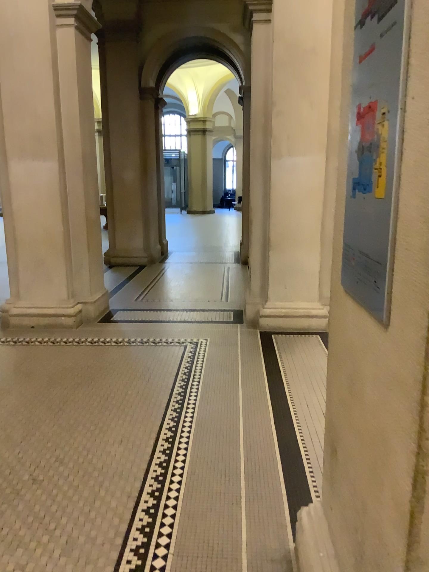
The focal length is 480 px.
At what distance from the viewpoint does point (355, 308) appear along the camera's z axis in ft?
4.38

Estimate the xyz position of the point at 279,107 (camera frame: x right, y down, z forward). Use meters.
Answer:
(0.63, -1.66, 4.57)

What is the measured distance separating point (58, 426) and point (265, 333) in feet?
7.94

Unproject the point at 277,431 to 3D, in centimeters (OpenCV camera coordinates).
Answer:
(39, 92, 290)

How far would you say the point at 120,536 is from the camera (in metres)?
2.04

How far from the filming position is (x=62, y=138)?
15.8 ft

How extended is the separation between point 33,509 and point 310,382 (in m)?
2.12

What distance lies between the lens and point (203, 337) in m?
4.62

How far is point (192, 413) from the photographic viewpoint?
3.13 metres

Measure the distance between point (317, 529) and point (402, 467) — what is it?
3.07 feet

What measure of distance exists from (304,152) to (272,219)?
2.35 feet

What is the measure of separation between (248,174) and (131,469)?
10.9 ft

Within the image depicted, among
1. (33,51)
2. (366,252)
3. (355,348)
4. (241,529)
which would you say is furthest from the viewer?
(33,51)

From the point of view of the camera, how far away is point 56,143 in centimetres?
477

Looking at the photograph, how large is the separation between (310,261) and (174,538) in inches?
134

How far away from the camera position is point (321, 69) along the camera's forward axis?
4.56m

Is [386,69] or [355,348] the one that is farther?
[355,348]

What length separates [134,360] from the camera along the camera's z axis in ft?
13.3

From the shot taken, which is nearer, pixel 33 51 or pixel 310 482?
pixel 310 482

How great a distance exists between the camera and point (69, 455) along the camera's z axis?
262cm

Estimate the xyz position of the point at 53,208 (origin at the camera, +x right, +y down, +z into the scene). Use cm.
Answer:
(-164, -74, 488)

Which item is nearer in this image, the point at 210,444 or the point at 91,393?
the point at 210,444

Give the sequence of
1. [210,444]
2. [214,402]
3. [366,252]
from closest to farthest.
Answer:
[366,252] → [210,444] → [214,402]
